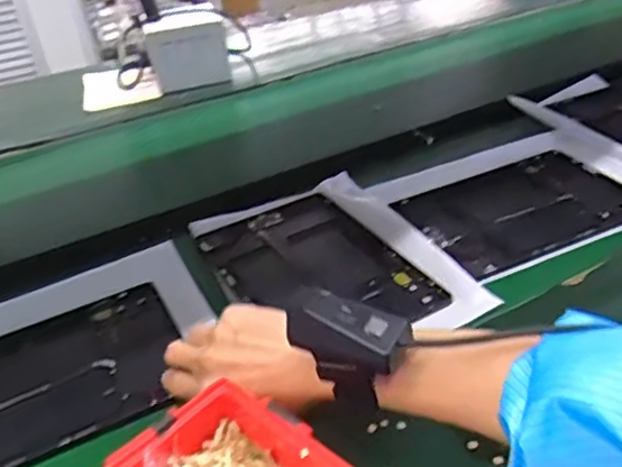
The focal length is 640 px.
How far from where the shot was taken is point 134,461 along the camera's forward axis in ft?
1.22

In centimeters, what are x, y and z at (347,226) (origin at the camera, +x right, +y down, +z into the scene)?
(3.8, -0.8, 67.1)

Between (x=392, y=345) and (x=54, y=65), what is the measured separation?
265.9 cm

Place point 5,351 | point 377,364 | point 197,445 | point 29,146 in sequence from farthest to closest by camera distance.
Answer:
1. point 29,146
2. point 5,351
3. point 197,445
4. point 377,364

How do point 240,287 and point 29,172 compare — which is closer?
point 240,287

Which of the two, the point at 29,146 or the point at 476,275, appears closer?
the point at 476,275

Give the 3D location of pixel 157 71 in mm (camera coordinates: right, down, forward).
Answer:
(-250, -265, 1046)

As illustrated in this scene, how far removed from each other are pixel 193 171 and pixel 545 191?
22.74 inches

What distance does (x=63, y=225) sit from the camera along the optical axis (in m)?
1.02

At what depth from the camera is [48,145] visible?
0.96 m

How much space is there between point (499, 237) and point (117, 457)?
42.6 cm

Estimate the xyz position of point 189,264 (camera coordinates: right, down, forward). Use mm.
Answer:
(-121, 31, 636)

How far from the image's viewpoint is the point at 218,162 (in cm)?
106.0

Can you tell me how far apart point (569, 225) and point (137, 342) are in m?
0.43

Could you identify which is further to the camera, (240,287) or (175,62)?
(175,62)

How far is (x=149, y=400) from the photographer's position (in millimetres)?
495

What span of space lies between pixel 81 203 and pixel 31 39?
1.84m

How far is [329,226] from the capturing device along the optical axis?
26.58 inches

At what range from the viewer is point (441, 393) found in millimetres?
368

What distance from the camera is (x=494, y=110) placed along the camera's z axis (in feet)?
2.73

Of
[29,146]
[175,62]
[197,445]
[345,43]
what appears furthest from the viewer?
[345,43]

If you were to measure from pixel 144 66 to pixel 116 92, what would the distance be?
0.214 ft

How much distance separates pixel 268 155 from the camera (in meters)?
1.08
